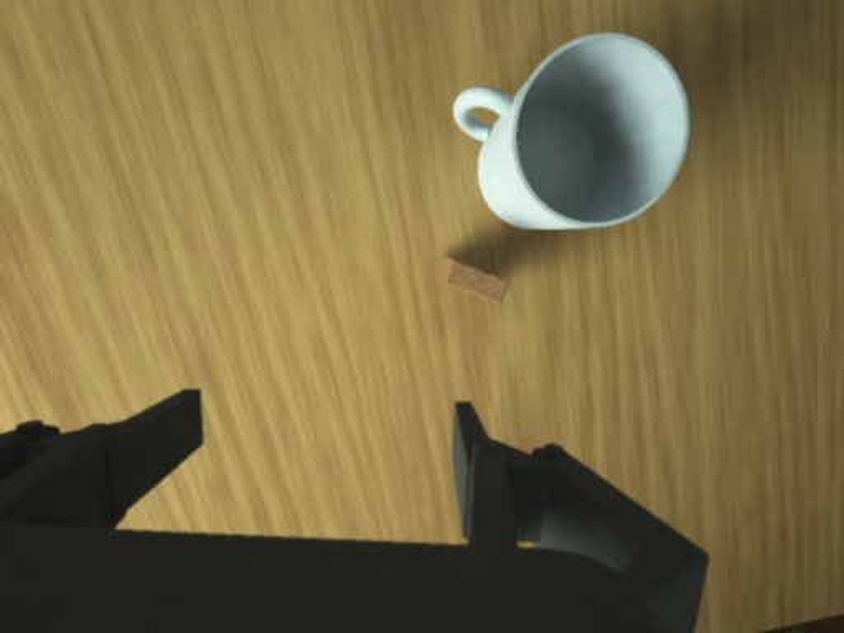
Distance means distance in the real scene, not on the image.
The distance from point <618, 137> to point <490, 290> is 13.2 centimeters.
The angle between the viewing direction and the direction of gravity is 11 deg.
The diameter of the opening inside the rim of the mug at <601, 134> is 8.6 centimeters.
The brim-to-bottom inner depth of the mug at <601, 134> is 9.2 centimeters.
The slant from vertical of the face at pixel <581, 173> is 90 deg.
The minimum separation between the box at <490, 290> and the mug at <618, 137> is 3.9 centimeters.
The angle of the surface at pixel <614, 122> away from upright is 1 deg.
